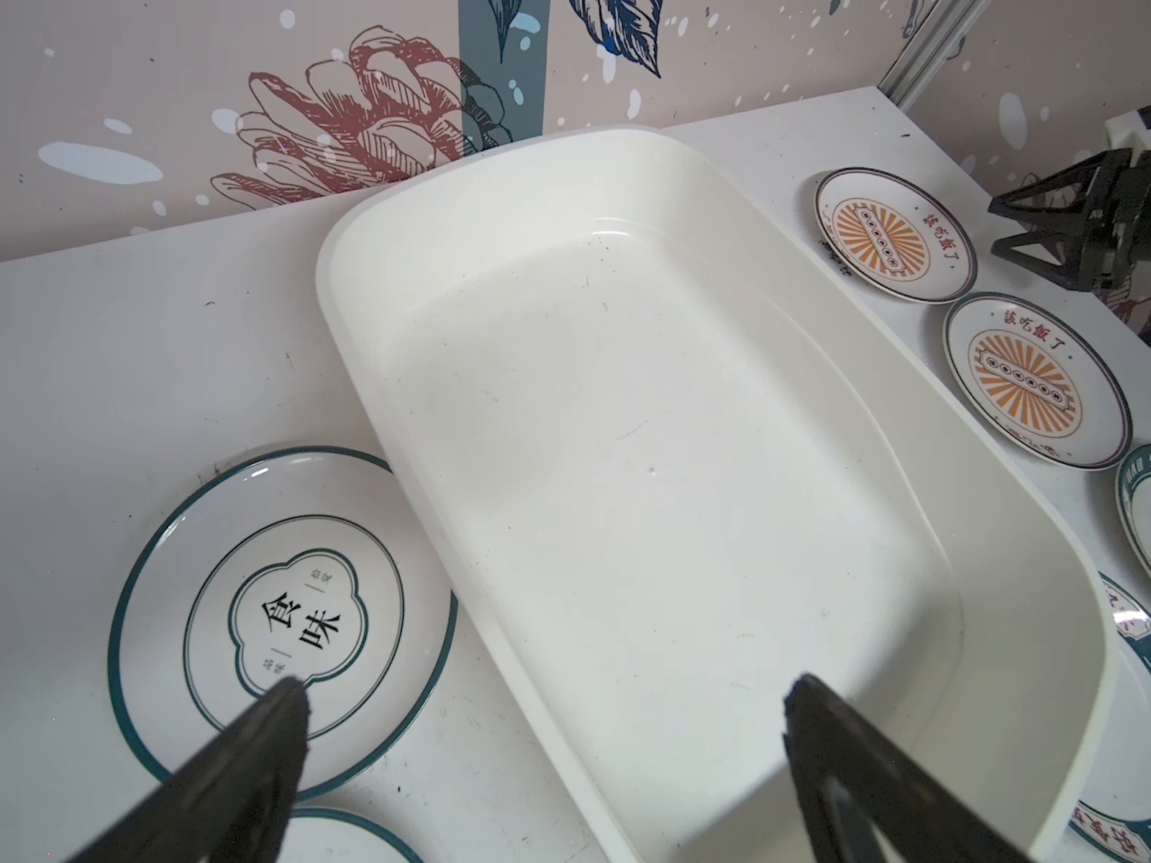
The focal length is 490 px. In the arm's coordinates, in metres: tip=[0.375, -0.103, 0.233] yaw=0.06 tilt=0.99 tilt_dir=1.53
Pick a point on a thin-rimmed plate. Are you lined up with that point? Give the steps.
Thin-rimmed plate: at (287, 577)
Spot straight below the gripper: (488, 712)
Error right in the image ≈ -0.124 m
Error up in the image ≈ 0.069 m
Image right, in the arm's axes = (cos(yaw), sin(yaw)) = (cos(0.06), sin(0.06)) = (0.998, 0.060)
Image up, in the arm's axes = (-sin(yaw), cos(yaw)) = (-0.060, 0.998)
Move = error right · image right + error up · image up = -0.124 · (0.998, 0.060) + 0.069 · (-0.060, 0.998) = (-0.128, 0.061) m
New position = tip + move = (0.375, -0.103) + (-0.128, 0.061) = (0.247, -0.042) m
Distance to move = √((-0.128)² + 0.061²) = 0.142 m
Lined up (within 0.02 m)? 0.142 ≥ 0.02, so no
